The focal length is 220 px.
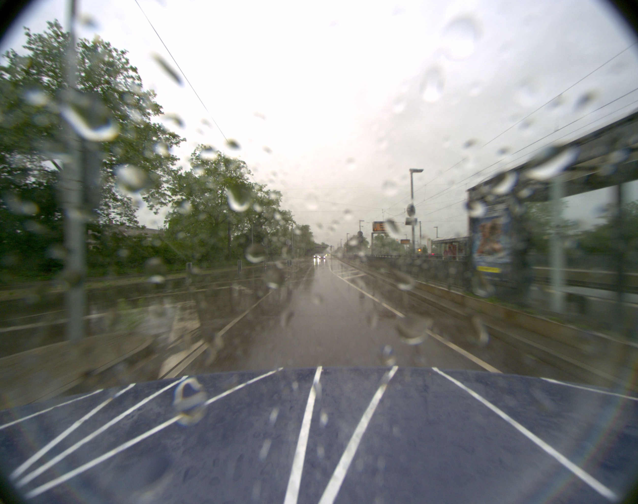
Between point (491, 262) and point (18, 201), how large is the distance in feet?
88.5

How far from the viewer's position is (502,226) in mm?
4438

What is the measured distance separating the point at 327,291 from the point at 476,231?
5.92 meters

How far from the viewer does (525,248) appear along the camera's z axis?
155 inches

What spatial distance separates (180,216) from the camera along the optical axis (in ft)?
83.6

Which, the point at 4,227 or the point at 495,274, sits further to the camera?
the point at 4,227

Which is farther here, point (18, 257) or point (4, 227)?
point (18, 257)

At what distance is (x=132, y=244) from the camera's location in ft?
63.0

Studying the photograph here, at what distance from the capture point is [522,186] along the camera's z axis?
13.0 feet

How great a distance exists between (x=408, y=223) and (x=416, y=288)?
2819mm

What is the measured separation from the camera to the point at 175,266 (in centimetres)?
2286

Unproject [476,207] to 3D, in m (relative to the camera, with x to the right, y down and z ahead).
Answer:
(3.71, -1.12, 5.31)

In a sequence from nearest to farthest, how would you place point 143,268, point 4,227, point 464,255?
1. point 4,227
2. point 143,268
3. point 464,255

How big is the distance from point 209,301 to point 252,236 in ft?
108

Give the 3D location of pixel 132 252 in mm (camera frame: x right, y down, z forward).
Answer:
(-15942, -191, 19061)

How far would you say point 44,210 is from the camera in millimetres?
13973

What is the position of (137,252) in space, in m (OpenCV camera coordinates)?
(-15.76, -0.20, 19.32)

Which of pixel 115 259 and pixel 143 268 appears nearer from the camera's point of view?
pixel 115 259

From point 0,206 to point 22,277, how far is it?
14.9ft

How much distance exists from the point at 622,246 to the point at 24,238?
2415cm

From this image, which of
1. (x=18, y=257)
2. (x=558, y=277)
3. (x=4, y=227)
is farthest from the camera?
(x=18, y=257)

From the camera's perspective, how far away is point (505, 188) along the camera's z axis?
14.2 ft

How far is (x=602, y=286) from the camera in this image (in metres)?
9.47
